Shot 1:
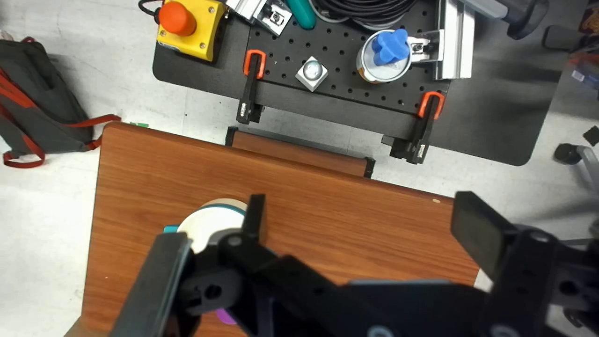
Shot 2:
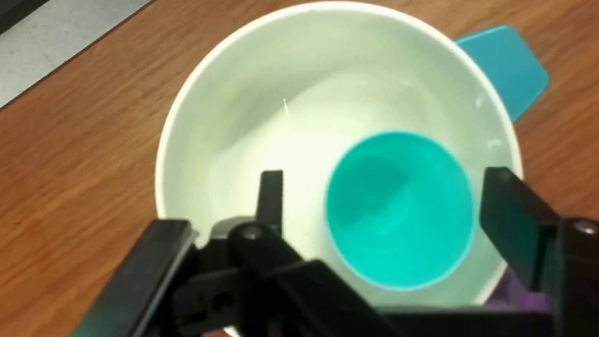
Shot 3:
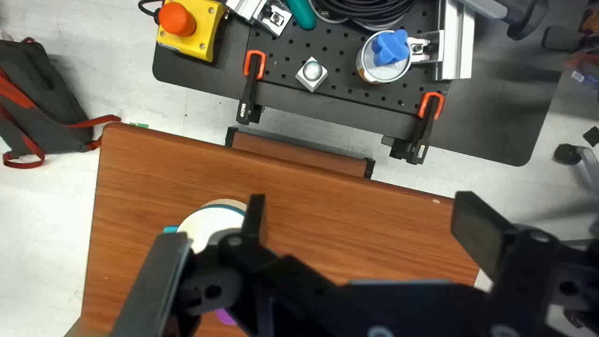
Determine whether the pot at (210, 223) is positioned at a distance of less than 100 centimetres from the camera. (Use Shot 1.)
yes
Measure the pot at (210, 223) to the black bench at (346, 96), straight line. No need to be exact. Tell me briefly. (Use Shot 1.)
Looks like 27 centimetres.
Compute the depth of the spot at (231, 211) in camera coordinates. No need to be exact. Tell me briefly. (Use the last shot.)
I'd say 45 centimetres.
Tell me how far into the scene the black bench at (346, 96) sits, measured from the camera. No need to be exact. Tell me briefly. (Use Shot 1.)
Roughly 51 centimetres.
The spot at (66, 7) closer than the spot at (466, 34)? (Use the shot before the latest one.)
no
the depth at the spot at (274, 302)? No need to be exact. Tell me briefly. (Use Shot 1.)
Looks like 9 centimetres.
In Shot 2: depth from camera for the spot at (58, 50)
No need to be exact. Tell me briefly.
104 centimetres, roughly.
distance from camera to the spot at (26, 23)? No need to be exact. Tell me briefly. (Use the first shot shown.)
Estimated at 124 centimetres.
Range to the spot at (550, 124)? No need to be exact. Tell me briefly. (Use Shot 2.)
The depth is 23 centimetres.
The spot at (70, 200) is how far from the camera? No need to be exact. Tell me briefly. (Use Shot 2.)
It's 25 centimetres away.
